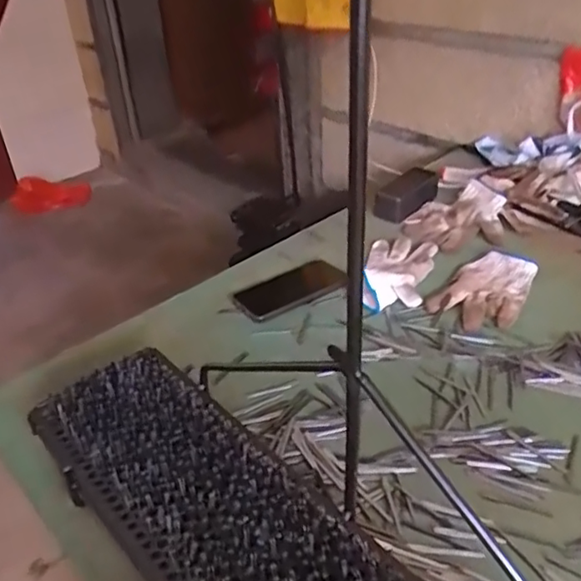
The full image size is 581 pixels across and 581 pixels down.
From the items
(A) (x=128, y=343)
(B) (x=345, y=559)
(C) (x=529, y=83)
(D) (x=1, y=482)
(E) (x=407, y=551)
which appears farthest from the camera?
(D) (x=1, y=482)

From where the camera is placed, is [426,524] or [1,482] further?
[1,482]

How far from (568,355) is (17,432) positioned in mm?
665

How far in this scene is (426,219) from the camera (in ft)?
3.327

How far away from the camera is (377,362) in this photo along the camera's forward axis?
74.0 centimetres

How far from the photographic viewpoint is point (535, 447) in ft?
2.015

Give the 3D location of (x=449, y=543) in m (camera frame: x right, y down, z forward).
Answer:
(0.143, 0.226, 0.533)

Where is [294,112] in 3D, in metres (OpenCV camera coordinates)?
(0.010, -0.477, 1.594)

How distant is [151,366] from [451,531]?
1.101 ft

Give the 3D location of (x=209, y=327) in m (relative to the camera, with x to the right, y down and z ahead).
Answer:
(-0.113, 0.052, 0.827)

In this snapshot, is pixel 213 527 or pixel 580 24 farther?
pixel 580 24

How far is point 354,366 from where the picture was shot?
393 mm

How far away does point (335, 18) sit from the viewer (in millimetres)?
1329

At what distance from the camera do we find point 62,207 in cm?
252.6

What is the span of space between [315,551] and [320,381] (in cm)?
29.2

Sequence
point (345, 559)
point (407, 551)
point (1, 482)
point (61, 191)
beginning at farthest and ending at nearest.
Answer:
point (61, 191), point (1, 482), point (407, 551), point (345, 559)

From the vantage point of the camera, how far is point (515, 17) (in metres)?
1.151

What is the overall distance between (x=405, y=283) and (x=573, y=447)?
0.318 meters

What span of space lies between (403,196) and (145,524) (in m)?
0.688

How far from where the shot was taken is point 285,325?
81.3cm

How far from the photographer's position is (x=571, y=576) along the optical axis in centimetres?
50.7

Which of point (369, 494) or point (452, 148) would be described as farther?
point (452, 148)

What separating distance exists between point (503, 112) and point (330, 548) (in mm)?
1059
